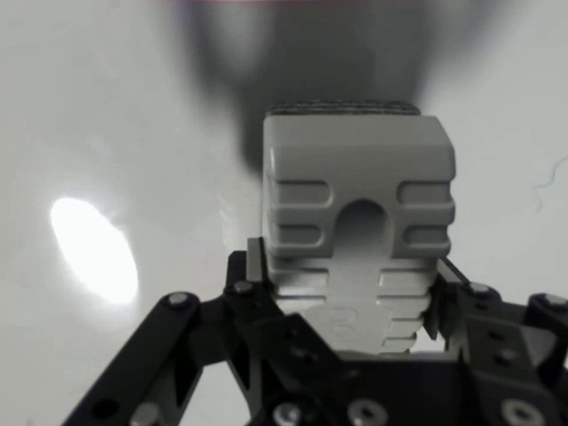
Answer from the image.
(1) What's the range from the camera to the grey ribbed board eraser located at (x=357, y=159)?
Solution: 123 millimeters
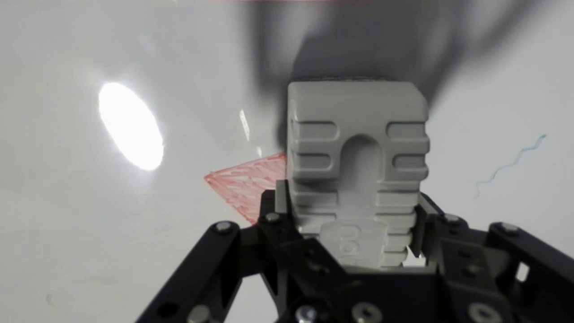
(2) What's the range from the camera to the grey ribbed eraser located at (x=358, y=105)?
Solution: 126 millimeters
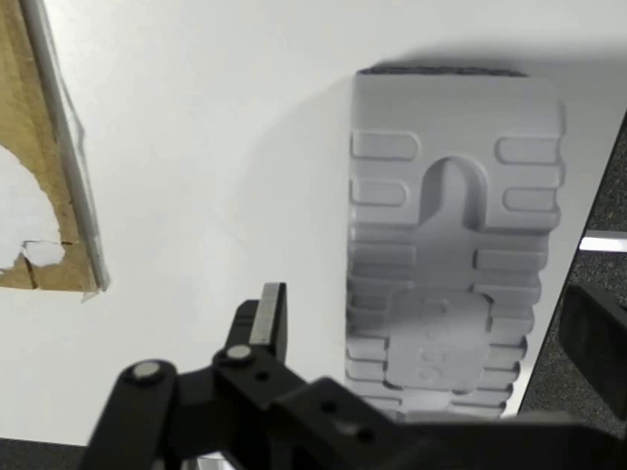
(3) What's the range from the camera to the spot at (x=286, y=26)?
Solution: 165 millimeters
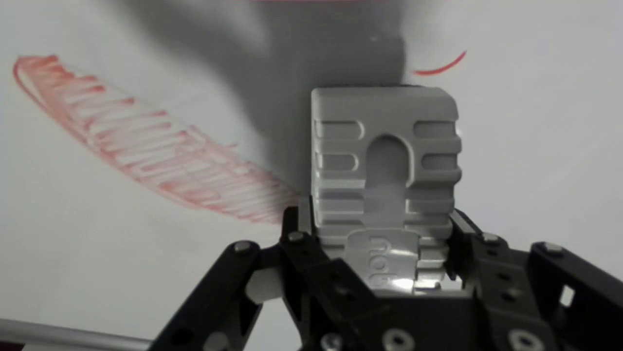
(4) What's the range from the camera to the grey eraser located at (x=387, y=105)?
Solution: 130 millimeters
